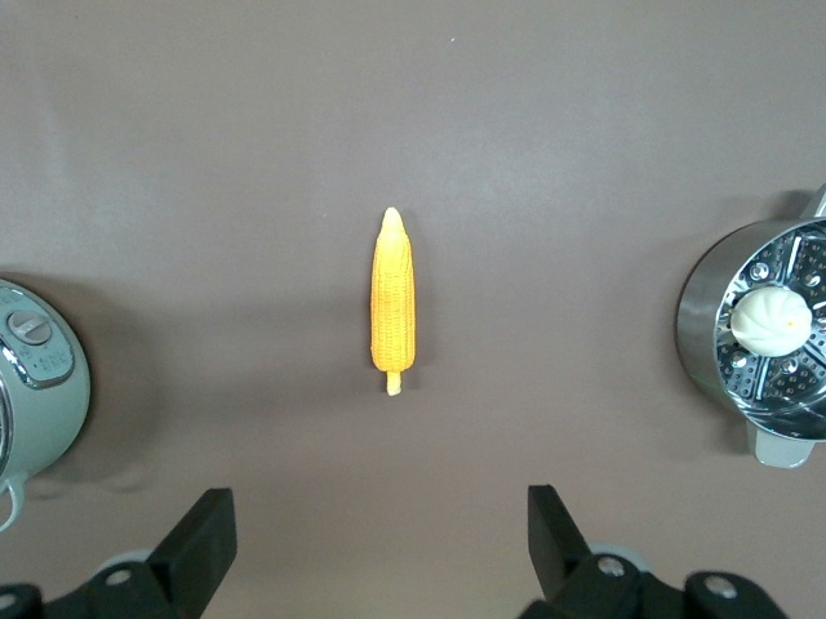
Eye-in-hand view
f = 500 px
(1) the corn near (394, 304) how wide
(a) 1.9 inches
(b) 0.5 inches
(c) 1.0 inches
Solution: (a) 1.9 inches
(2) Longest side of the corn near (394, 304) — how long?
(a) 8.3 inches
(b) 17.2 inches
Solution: (a) 8.3 inches
